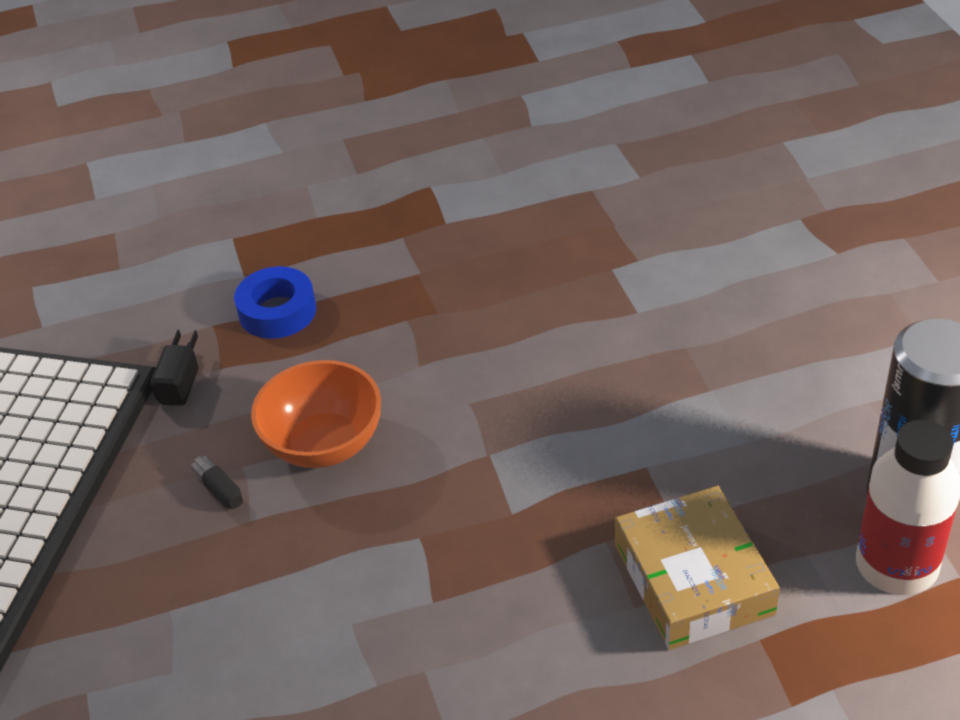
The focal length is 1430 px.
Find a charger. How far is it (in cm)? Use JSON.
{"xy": [175, 372], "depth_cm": 98.5}
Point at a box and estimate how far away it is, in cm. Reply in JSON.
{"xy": [695, 567], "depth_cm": 83.8}
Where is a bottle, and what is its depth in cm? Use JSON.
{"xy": [909, 510], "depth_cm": 79.6}
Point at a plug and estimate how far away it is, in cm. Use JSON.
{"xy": [217, 482], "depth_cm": 92.8}
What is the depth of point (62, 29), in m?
1.36
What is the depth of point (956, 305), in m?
1.02
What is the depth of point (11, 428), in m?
0.97
